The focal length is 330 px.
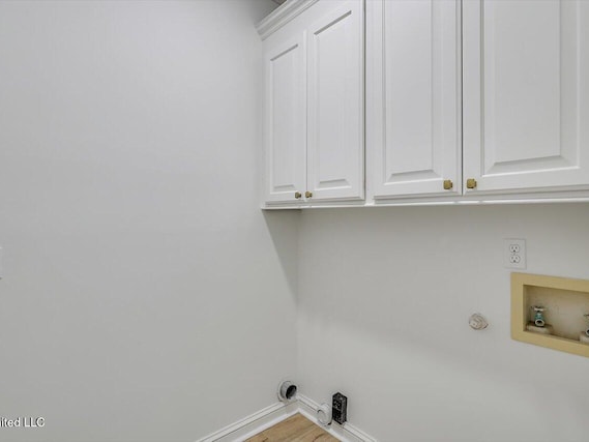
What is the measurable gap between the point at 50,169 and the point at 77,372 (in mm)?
821

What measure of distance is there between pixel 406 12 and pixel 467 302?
1.15m

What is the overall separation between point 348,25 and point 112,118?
3.53 feet

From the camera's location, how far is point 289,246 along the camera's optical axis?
2086 millimetres

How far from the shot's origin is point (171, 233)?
5.15ft

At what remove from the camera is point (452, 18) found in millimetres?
1079

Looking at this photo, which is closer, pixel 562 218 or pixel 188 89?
pixel 562 218

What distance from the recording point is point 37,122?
4.00 ft

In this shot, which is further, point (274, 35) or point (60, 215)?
point (274, 35)

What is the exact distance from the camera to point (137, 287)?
1472mm

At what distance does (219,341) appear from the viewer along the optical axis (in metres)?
1.75

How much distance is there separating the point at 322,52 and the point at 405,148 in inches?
25.5

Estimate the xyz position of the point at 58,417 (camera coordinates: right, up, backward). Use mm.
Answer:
(-935, -778, -1277)

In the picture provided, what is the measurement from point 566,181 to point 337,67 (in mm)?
949

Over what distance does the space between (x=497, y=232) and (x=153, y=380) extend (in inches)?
63.9

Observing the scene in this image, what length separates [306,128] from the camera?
5.25 ft

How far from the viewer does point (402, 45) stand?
3.99ft

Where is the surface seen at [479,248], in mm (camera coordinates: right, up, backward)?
(746, -113, -1346)

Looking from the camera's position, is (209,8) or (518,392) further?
(209,8)

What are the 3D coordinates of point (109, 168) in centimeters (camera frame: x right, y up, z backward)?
(-79, 23, -139)

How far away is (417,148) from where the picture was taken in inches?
46.4
